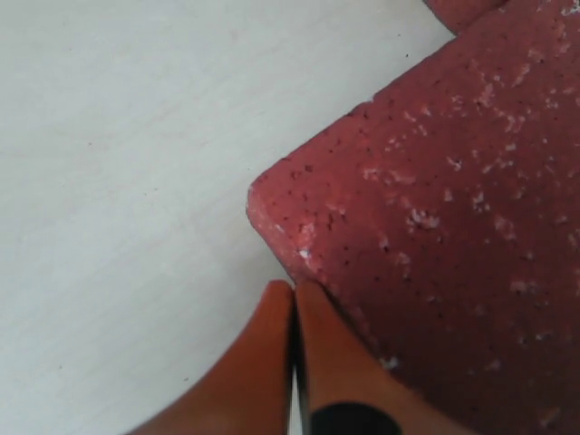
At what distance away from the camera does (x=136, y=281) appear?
162 millimetres

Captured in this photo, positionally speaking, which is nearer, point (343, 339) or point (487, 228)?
point (343, 339)

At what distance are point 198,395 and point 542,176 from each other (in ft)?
0.34

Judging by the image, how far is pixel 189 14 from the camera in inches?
7.43

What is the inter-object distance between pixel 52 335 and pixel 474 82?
0.521 ft

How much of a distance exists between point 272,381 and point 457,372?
59 mm

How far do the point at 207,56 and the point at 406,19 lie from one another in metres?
0.09

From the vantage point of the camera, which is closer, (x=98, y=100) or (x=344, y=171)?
(x=344, y=171)

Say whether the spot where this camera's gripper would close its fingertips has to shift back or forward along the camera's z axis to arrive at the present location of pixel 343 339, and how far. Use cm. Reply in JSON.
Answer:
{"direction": "back", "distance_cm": 3.4}

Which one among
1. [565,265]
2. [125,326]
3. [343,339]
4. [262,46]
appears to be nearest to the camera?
[343,339]

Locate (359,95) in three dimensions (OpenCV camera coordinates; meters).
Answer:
(0.030, -0.043, 0.187)

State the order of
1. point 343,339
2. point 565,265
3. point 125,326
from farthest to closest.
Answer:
point 125,326 → point 565,265 → point 343,339

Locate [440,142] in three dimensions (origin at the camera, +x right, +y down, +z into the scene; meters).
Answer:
(0.042, -0.015, 0.123)

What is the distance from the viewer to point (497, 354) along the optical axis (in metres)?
0.11

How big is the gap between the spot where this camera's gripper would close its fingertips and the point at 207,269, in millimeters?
56

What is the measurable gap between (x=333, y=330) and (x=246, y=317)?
0.08 m

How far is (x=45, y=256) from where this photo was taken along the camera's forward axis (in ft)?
0.53

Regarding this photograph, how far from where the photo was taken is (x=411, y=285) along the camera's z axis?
11.3cm

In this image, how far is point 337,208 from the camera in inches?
4.63

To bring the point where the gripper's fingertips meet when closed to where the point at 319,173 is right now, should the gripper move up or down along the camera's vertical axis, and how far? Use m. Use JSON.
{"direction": "up", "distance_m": 0.038}

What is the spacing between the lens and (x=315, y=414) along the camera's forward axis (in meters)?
0.06

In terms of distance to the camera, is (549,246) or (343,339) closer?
(343,339)

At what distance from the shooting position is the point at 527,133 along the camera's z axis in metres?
0.12

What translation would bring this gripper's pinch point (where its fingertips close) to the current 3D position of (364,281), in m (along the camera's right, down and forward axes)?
(0.018, -0.011, -0.006)

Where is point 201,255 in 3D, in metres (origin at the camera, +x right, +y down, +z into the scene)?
(-0.032, 0.022, 0.166)

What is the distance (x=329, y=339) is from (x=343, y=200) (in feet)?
0.14

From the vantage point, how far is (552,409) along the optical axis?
109mm
